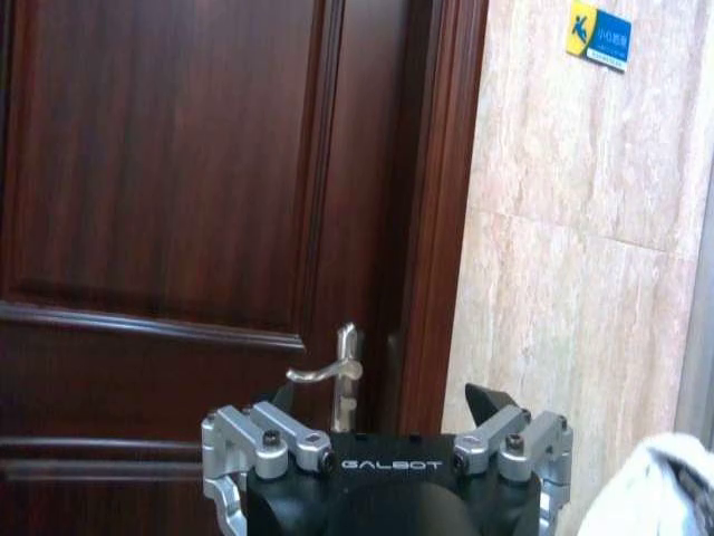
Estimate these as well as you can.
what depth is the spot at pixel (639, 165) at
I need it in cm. 61.6 cm
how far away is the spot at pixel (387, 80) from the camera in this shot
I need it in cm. 59.4 cm
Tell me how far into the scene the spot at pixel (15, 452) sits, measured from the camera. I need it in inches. 19.3 in
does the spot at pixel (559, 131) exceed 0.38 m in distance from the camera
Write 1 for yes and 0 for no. 1
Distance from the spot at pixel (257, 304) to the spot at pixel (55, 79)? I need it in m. 0.348 m
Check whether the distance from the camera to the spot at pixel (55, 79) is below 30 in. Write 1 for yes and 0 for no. 1
